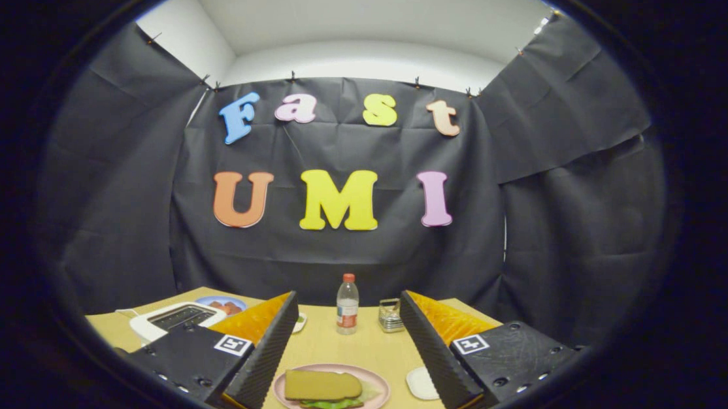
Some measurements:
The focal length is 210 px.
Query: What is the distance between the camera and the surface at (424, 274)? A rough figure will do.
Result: I'd estimate 980 millimetres.
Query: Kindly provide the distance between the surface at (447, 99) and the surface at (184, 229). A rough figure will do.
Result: Around 1831 millimetres.
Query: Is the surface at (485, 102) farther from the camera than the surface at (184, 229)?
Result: yes
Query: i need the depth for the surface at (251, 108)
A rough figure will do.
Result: 1014 millimetres or so.
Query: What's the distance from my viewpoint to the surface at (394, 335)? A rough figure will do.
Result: Its depth is about 513 millimetres.
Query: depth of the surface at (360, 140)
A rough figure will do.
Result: The surface at (360, 140) sits about 1082 millimetres away.
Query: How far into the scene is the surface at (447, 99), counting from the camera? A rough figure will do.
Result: The camera is 1195 millimetres from the surface at (447, 99).
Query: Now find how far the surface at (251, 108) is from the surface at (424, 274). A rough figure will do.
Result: 1449 millimetres or so.
